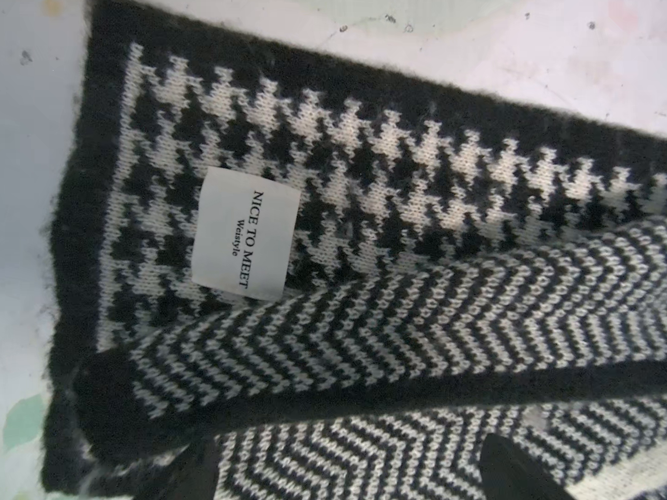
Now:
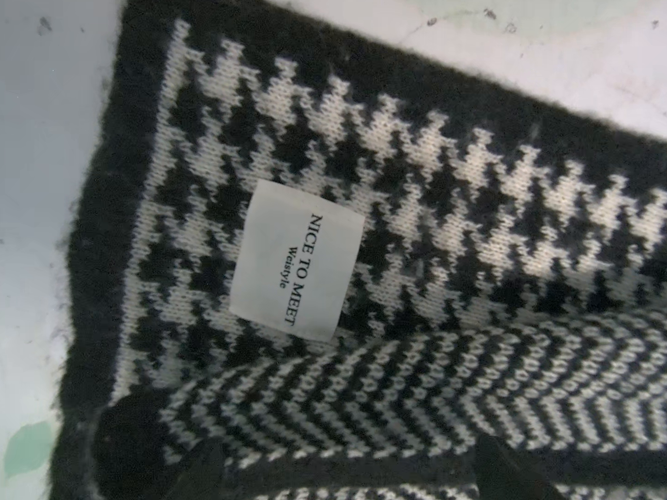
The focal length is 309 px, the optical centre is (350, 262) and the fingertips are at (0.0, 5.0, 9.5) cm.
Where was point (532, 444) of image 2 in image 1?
[455, 370]
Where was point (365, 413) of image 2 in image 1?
[303, 345]
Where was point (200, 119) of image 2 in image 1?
[156, 121]
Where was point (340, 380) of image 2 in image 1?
[279, 317]
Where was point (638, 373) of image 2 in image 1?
[528, 294]
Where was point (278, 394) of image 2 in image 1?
[228, 331]
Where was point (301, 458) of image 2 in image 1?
[255, 395]
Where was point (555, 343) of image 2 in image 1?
[457, 274]
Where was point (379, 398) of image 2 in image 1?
[313, 330]
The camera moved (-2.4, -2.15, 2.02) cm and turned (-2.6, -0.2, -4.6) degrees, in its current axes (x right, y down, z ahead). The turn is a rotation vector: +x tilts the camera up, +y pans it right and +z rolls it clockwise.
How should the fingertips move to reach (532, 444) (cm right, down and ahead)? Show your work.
Match in image 1: (455, 370)
Lens distortion: small
Corrected for the turn = (455, 370) rotated by (2.6, 0.2, 4.6) degrees = (446, 363)
Disparity in x = 446 - 532 = -86 px
Pixels from centre = 446 - 350 = 96 px
Depth = (focal length × move right - pixels from centre × move ahead) / disparity = (309 × (-2.4) - 96 × 2.02) / (-86) = (-741.6 - 193.92) / (-86) = -935.52 / (-86) = 10.9 cm
Right of the camera ≈ 6.5 cm
Down from the camera ≈ 6.0 cm
Offset = (right, down, depth) - fingertips = (6.5, 6.0, 10.9) - (0.0, 5.0, 9.5) = (6.5, 1.0, 1.4) cm
Between the fingers? no
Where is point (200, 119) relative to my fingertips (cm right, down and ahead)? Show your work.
Match in image 1: (156, 121)
Lens distortion: small
Corrected for the turn = (156, 121) rotated by (2.6, 0.2, 4.6) degrees = (166, 88)
Disparity in x = 166 - 200 = -34 px
Pixels from centre = 166 - 350 = -184 px
Depth = (focal length × move right - pixels from centre × move ahead) / disparity = (309 × (-2.4) - (-184) × 2.02) / (-34) = (-741.6 - (-371.68)) / (-34) = -369.92 / (-34) = 10.9 cm
Right of the camera ≈ -5.3 cm
Down from the camera ≈ -4.8 cm
Offset = (right, down, depth) - fingertips = (-5.3, -4.8, 10.9) - (0.0, 5.0, 9.5) = (-5.3, -9.8, 1.4) cm
Between the fingers? no
